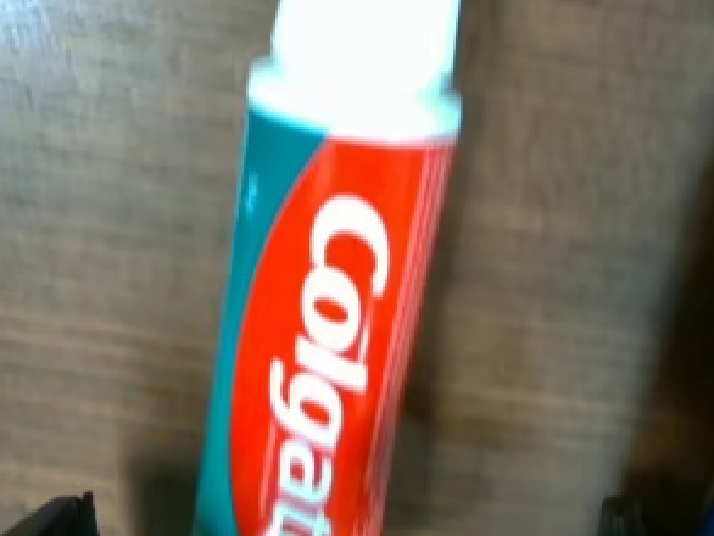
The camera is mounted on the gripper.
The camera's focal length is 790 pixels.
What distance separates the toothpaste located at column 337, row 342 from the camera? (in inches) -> 3.1 inches
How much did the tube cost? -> Can't tell from the photo.
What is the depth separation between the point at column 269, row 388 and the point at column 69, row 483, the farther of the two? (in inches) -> 1.1 inches
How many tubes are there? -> Just one.
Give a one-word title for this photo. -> Toothpaste
